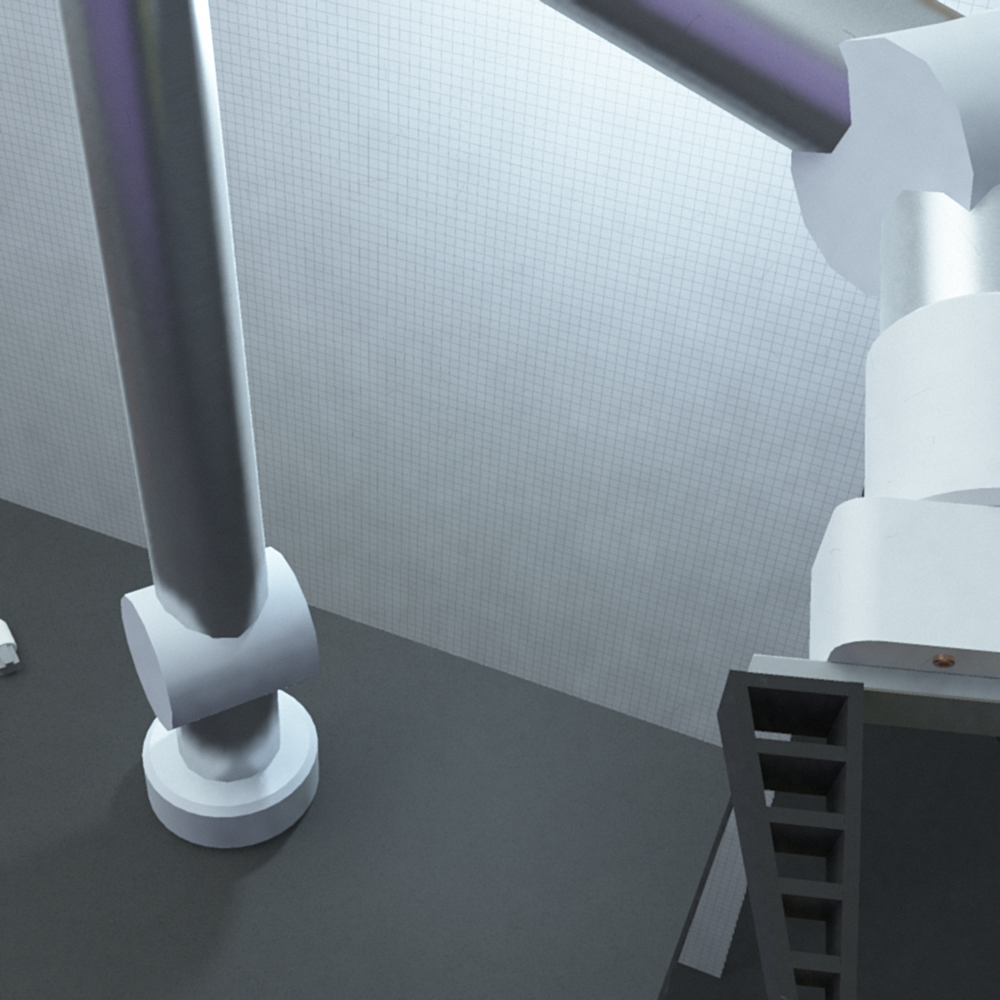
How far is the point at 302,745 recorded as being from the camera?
2.609 feet

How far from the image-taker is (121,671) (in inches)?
34.37

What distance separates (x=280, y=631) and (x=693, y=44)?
395 millimetres

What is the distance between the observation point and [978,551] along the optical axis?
1.079 feet

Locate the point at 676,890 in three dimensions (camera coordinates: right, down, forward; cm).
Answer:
(9.4, 20.7, 78.1)

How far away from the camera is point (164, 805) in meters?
0.774

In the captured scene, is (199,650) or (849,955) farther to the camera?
(199,650)

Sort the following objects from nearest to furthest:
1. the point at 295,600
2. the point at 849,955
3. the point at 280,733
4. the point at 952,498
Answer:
1. the point at 849,955
2. the point at 952,498
3. the point at 295,600
4. the point at 280,733

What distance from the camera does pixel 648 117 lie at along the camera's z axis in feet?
3.289

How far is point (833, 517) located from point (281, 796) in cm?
49.4

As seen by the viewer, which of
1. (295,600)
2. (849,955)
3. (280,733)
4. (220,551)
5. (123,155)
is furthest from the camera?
(280,733)

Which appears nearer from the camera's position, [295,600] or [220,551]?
[220,551]

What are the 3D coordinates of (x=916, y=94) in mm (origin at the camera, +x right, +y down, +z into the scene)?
(107, -104, 377)

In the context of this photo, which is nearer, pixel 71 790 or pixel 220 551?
pixel 220 551

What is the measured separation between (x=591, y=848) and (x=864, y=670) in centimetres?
49.0

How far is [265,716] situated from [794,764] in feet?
1.549

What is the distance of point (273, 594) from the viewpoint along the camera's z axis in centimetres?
72.1

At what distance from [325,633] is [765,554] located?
0.439m

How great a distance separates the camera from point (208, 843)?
0.778 metres

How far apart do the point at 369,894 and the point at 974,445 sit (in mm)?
514

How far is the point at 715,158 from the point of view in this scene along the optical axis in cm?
100.2

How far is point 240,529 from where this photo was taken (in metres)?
0.676

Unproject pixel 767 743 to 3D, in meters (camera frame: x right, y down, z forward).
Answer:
(0.059, 0.053, 0.323)
